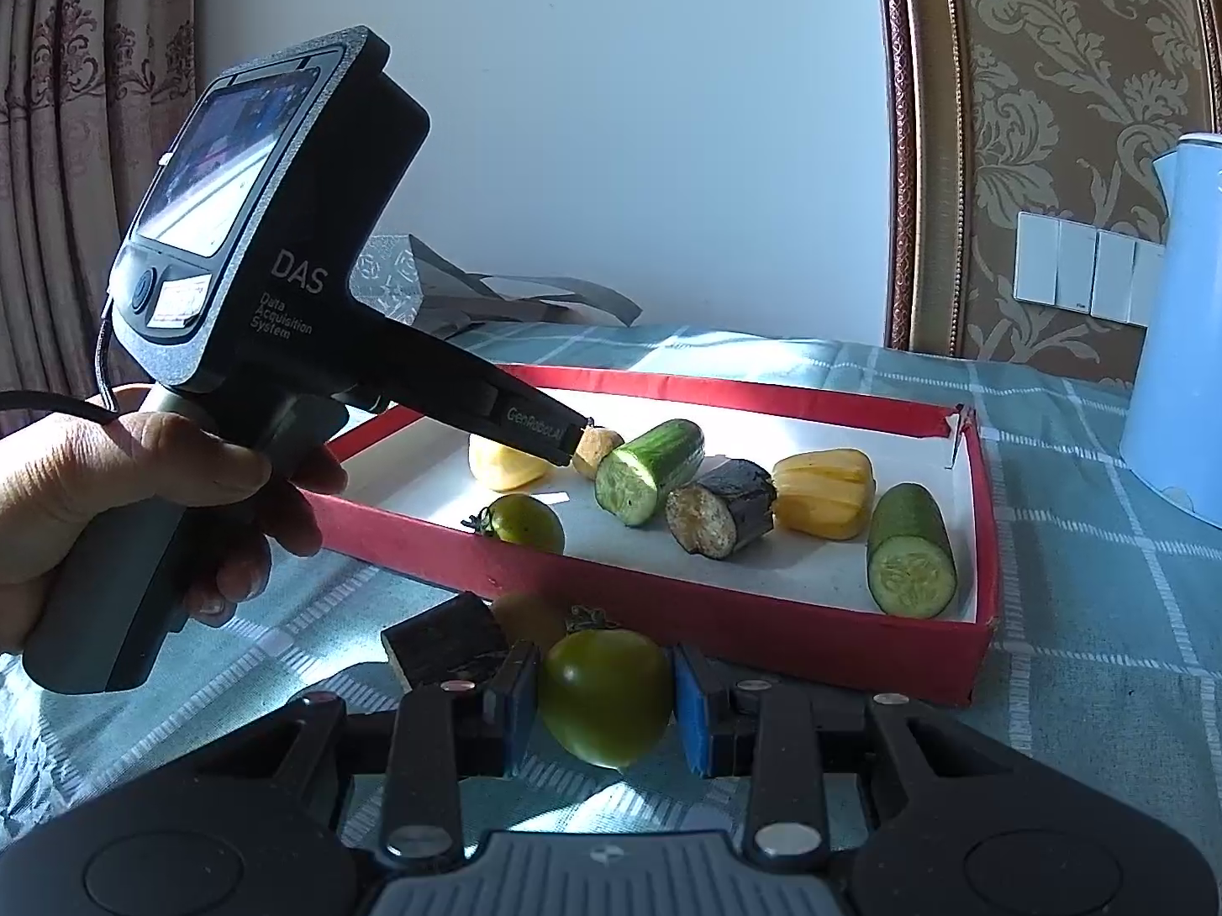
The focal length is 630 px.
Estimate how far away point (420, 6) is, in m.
0.675
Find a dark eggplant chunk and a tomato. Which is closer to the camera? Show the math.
Dark eggplant chunk: at (724, 509), depth ≈ 24.0 cm
Tomato: at (608, 691), depth ≈ 12.6 cm
Comparison: 12.6 < 24.0
Closer to the camera: tomato
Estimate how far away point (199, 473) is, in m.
0.128
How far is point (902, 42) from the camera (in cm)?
41.7
